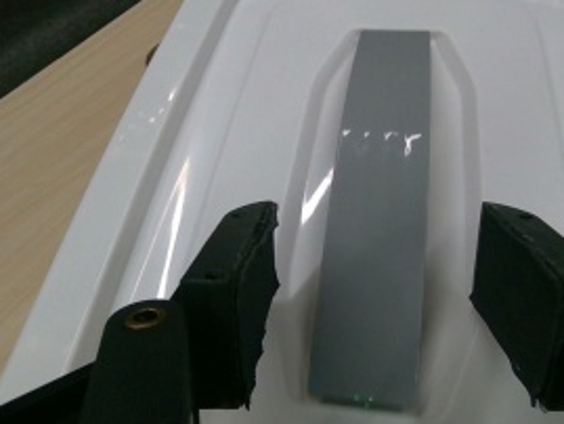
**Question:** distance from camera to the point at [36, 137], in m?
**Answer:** 0.356 m.

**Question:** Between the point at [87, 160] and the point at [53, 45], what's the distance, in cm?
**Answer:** 141.8 cm.

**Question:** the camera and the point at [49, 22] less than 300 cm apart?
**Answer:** Yep.

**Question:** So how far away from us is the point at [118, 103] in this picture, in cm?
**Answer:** 36.2 cm.

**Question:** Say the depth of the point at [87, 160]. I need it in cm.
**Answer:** 33.6 cm.

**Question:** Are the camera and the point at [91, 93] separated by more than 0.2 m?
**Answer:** Yep.

